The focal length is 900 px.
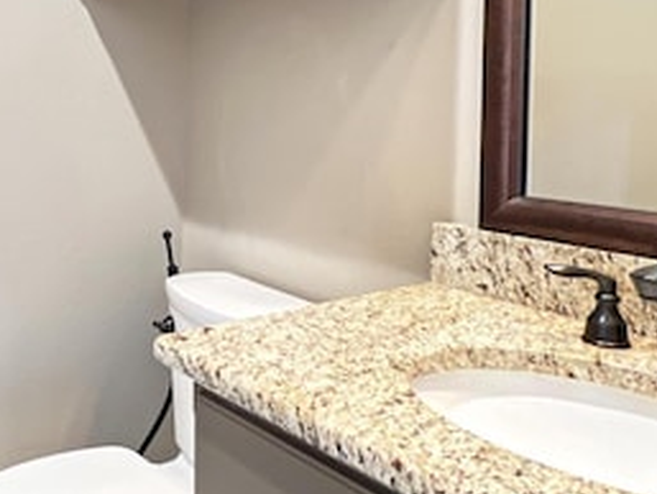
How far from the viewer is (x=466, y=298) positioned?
4.60 feet

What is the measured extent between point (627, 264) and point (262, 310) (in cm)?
64

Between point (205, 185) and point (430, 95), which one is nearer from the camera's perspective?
point (430, 95)

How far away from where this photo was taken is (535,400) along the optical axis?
1106mm

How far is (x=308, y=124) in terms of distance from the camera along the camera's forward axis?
1782 millimetres

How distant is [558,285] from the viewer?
133 cm

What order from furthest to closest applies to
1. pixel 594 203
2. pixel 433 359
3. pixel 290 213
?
pixel 290 213
pixel 594 203
pixel 433 359

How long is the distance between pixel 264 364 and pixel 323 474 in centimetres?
16

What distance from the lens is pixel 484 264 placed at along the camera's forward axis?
1425 millimetres

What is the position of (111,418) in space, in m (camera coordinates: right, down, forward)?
(-0.51, 0.40, 2.04)

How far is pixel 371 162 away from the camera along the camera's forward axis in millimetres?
1655

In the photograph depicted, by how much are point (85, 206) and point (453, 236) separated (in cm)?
87

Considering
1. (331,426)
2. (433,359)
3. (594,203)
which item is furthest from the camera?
(594,203)

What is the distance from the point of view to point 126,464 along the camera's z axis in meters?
1.61

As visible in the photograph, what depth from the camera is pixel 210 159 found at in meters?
2.05

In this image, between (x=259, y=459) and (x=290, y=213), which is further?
(x=290, y=213)

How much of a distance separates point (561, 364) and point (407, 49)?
2.20 ft

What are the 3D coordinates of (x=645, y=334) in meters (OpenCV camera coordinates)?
(0.39, 0.12, 1.22)

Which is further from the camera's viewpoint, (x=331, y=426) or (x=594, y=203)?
(x=594, y=203)

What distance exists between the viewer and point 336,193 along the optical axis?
173 cm

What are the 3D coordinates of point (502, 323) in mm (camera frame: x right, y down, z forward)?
(225, 106, 1245)

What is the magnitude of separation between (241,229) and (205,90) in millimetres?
334

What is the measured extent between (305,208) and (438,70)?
0.41 metres
